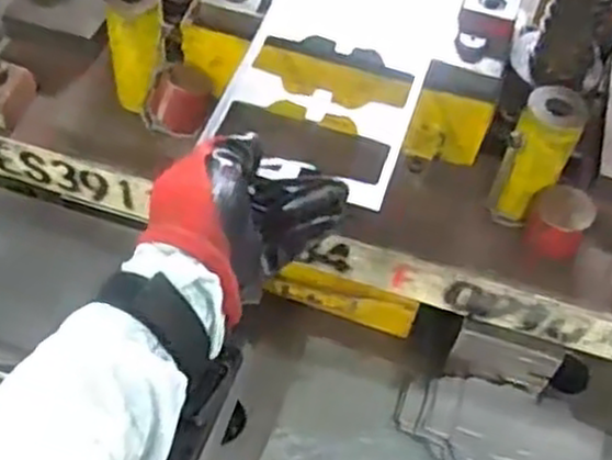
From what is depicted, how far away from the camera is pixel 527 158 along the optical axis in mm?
569

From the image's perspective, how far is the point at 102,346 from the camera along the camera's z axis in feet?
1.186

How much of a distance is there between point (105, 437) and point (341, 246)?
11.50 inches

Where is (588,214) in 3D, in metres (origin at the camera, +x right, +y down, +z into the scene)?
(0.190, -0.009, 0.564)

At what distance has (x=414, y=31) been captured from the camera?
0.599 metres

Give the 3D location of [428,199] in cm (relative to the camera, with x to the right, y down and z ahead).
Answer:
(9.0, -2.2, 61.5)

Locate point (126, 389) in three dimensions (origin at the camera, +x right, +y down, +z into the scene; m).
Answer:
(-0.081, 0.071, 0.359)

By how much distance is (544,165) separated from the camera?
0.570 m

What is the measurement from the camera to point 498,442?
614 millimetres

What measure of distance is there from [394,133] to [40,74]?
0.323 m

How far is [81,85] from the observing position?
66.0cm

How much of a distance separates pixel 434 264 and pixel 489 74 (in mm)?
137

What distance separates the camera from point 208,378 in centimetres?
41.9

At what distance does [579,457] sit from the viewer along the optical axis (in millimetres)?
611

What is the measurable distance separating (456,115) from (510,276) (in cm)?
12.3

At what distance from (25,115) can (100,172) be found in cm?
8.0

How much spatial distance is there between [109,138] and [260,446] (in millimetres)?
262

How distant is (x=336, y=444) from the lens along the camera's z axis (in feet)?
2.080
